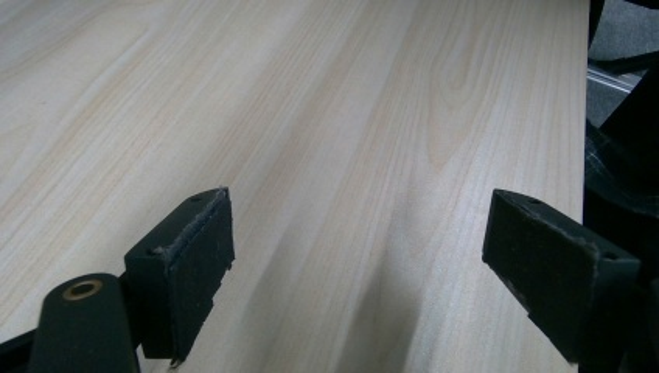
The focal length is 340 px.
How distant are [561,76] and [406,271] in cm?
15.0

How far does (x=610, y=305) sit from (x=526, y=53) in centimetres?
17.7

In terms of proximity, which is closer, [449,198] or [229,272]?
[229,272]

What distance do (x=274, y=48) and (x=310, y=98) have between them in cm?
3.7

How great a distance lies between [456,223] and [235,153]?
0.10 m

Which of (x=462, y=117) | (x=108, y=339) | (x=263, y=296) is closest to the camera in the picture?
(x=108, y=339)

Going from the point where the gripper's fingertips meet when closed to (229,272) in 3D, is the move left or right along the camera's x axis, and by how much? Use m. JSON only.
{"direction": "left", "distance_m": 0.047}

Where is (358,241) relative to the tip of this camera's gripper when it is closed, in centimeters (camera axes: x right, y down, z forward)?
(0.2, 1.5, 2.2)

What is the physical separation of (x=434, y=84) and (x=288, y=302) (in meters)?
0.13

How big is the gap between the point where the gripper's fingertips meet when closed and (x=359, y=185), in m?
0.03

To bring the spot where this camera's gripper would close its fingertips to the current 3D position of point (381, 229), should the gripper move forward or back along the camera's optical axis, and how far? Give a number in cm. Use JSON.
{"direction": "forward", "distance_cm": 2.5}

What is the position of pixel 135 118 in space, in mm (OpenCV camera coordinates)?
(-86, -30, 149)

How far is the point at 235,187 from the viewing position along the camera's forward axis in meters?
0.14

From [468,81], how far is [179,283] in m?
0.17

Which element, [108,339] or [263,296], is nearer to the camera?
[108,339]

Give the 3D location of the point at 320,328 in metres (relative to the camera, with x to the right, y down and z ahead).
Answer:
(-0.003, 0.051, 0.120)

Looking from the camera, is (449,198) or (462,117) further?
(462,117)

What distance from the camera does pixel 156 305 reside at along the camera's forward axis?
6.2 cm

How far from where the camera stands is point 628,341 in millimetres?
63

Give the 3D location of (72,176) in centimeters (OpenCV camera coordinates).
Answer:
(-10.4, -0.4, 13.5)

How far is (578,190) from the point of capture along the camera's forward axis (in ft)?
0.52

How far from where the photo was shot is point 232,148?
0.15 meters

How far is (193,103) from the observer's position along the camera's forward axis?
0.16m

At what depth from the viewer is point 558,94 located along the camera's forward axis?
183 mm

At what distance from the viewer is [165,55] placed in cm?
16.7

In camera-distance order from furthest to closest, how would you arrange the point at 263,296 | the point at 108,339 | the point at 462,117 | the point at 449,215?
1. the point at 462,117
2. the point at 449,215
3. the point at 263,296
4. the point at 108,339

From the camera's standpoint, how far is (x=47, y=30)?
16.6 cm
